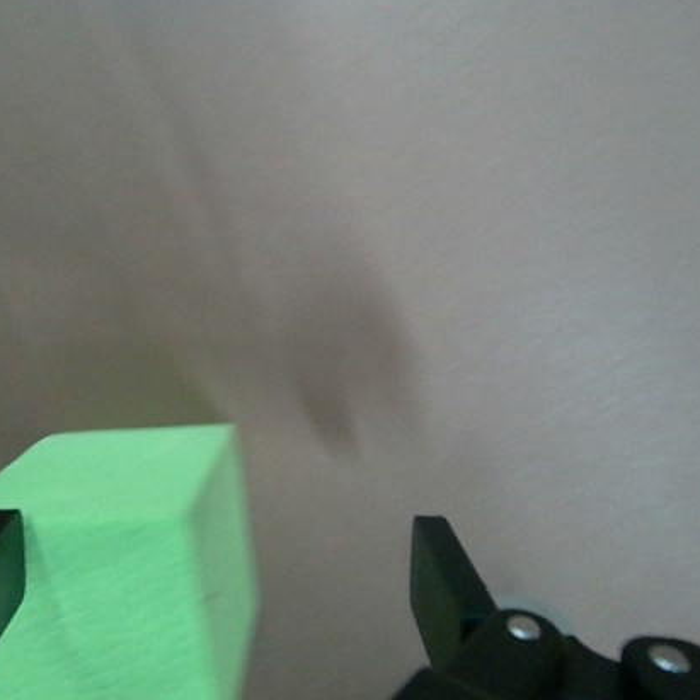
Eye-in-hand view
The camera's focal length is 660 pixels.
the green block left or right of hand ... Left.
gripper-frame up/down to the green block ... Down: 0.6 cm.
